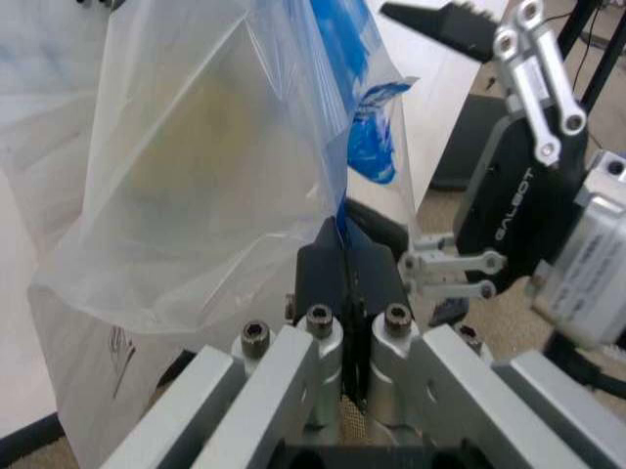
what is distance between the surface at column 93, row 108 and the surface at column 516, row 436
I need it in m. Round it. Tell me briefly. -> Around 0.32 m, point to point.
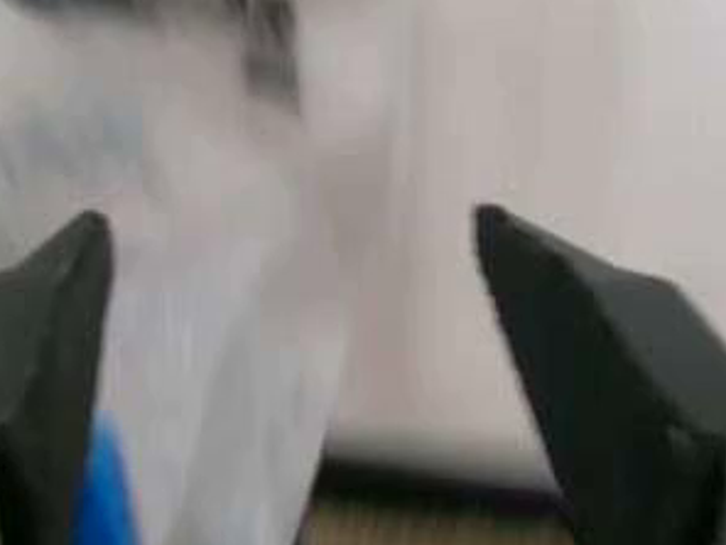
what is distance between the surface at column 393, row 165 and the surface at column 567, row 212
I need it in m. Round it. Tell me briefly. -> Around 0.12 m, point to point.
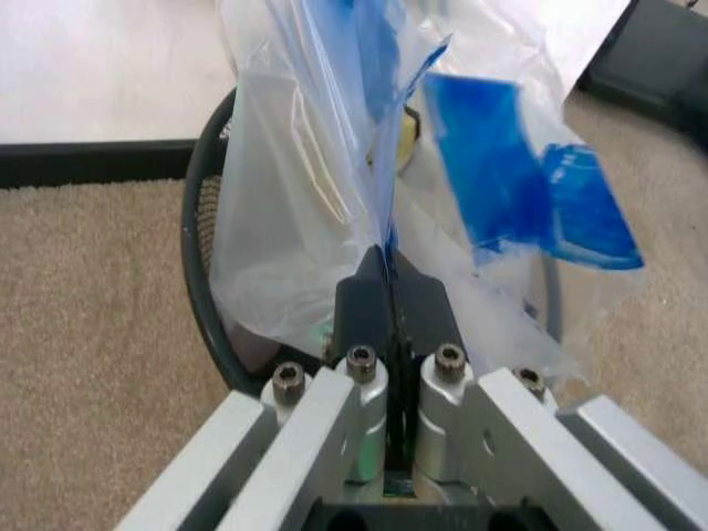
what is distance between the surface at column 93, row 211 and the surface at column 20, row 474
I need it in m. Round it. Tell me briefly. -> Around 0.23 m, point to point.
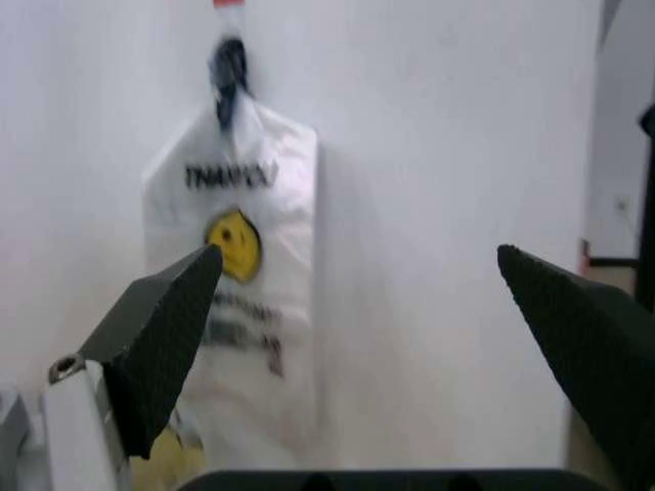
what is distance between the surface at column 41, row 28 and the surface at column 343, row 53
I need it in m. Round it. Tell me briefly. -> Around 0.51 m, point to point.
